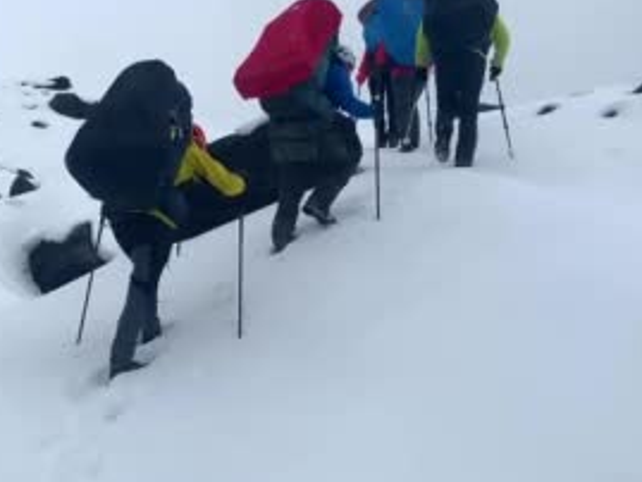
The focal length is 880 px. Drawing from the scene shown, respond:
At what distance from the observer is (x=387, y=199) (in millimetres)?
9477

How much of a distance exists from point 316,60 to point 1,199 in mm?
18901

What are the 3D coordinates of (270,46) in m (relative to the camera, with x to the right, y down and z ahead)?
(-0.46, -1.76, 7.98)

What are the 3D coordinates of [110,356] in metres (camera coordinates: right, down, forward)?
(-1.85, 1.02, 7.55)

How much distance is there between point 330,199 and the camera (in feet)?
29.7

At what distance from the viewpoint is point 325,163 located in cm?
844

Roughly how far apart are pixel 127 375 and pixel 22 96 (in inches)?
1459

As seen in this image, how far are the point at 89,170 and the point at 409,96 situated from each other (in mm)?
5894

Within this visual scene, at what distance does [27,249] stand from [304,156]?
1458 cm

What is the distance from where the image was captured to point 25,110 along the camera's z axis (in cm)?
3906

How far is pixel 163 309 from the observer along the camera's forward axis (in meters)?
8.85

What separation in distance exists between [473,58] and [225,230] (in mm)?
3457

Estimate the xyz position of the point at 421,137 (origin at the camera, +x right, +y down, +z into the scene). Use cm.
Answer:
(150, -158, 1366)

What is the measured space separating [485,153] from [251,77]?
4.79 m

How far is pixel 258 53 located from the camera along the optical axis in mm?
8020

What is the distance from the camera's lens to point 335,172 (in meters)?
8.61

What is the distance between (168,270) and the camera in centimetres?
998

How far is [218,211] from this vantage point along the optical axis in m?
8.70
